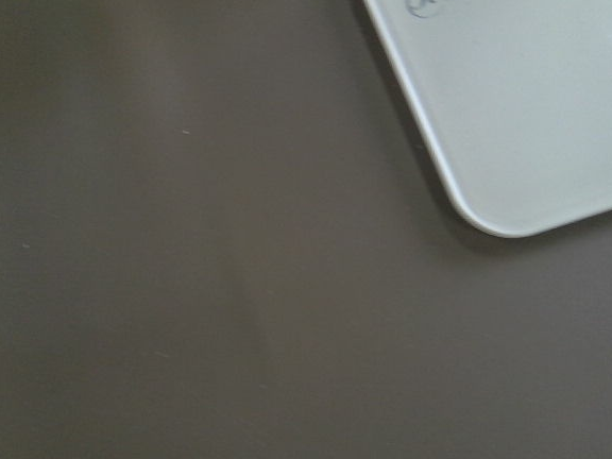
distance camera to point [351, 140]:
31.5 centimetres
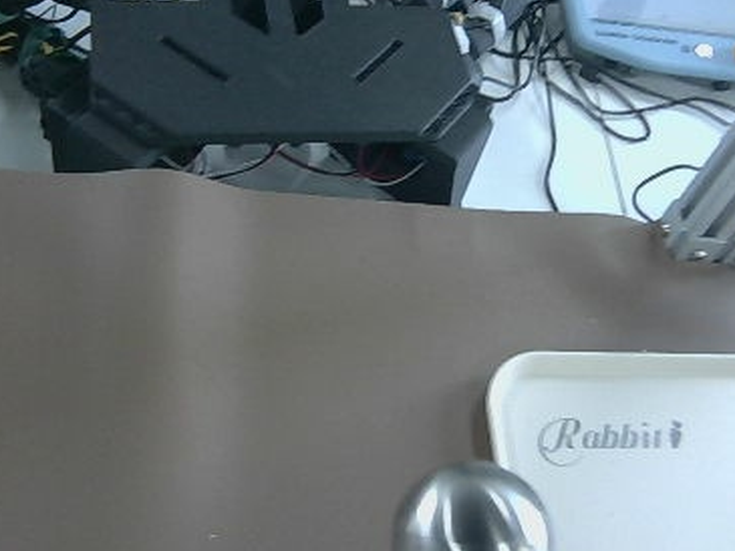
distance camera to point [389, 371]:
51.7 centimetres
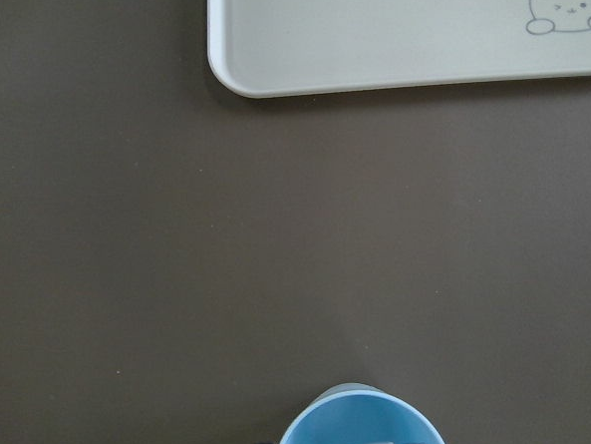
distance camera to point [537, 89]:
30.3 centimetres
